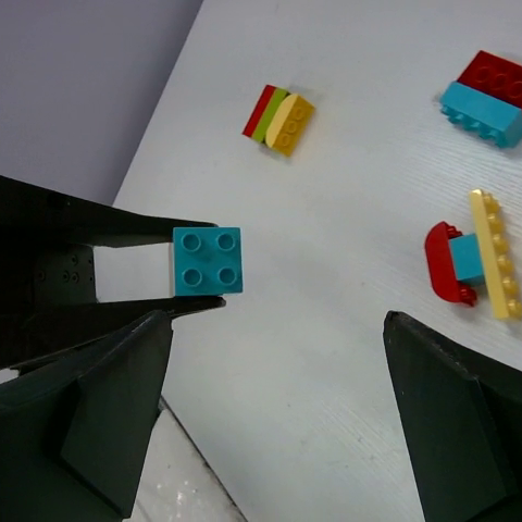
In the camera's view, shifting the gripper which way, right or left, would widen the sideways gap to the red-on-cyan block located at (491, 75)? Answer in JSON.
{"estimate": "left"}
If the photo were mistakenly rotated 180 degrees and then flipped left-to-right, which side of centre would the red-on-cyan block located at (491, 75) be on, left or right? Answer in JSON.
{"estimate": "right"}
